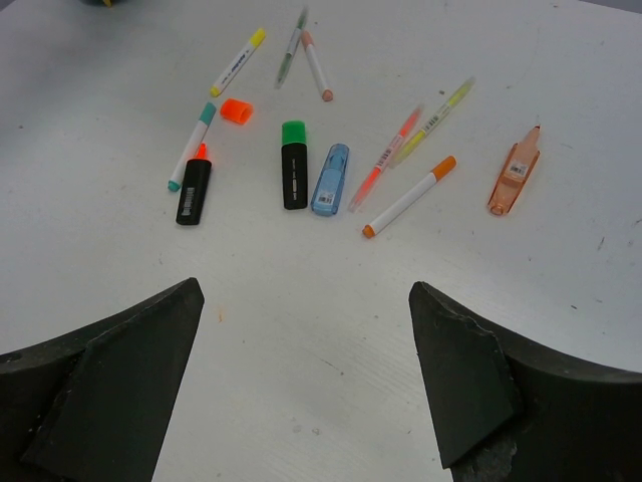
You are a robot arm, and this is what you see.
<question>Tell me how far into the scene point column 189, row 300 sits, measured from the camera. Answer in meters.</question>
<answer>The camera is 0.136 meters from point column 189, row 300.</answer>
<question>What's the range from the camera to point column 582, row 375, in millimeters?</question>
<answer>The depth is 64 millimeters.</answer>
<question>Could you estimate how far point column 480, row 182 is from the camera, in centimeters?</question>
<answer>It's roughly 38.8 centimeters from the lens.</answer>
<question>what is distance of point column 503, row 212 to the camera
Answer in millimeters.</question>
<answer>Estimated at 364 millimeters.</answer>
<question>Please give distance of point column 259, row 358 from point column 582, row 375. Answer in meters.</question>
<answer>It comes to 0.299 meters.</answer>
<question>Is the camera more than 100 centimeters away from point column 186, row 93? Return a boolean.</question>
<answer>False</answer>
